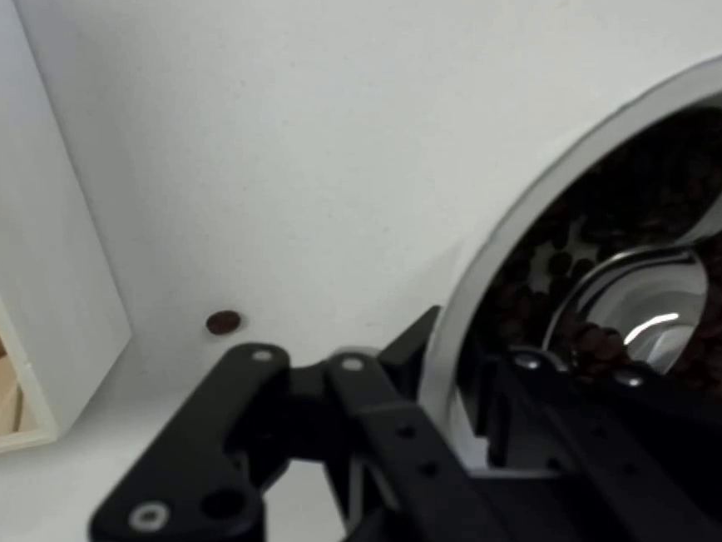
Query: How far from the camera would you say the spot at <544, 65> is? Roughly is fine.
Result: It's 7 in away.
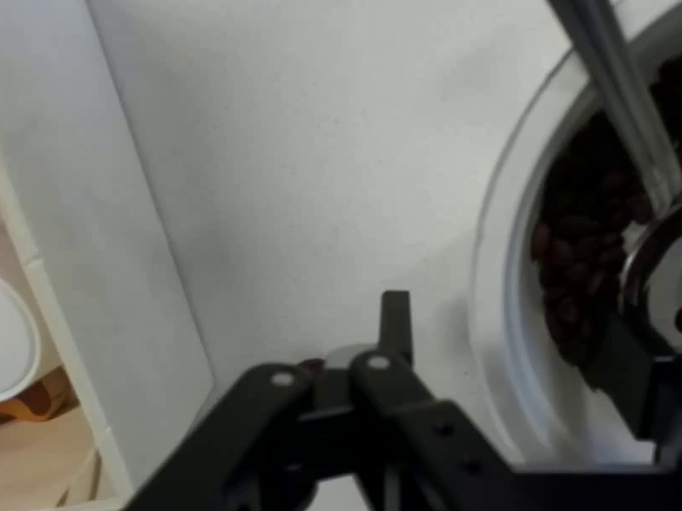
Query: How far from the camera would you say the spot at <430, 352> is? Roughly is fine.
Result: It's 8 in away.
